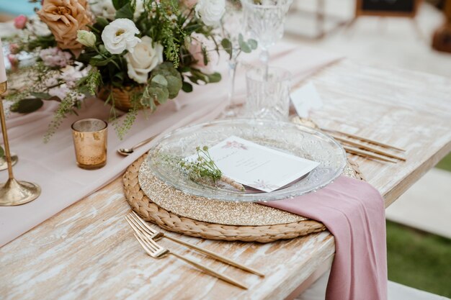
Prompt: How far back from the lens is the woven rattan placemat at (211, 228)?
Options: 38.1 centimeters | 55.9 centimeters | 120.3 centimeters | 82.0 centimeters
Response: 120.3 centimeters

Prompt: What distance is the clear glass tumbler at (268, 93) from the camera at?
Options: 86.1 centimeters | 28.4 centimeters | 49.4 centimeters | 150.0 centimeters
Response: 150.0 centimeters

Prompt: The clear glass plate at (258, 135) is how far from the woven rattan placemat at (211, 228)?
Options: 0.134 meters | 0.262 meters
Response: 0.262 meters

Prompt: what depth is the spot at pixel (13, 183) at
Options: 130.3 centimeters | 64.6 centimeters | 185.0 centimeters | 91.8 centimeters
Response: 130.3 centimeters

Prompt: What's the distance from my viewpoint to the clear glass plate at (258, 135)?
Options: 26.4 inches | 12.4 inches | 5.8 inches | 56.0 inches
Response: 56.0 inches

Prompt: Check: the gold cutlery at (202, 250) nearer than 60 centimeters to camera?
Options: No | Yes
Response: No

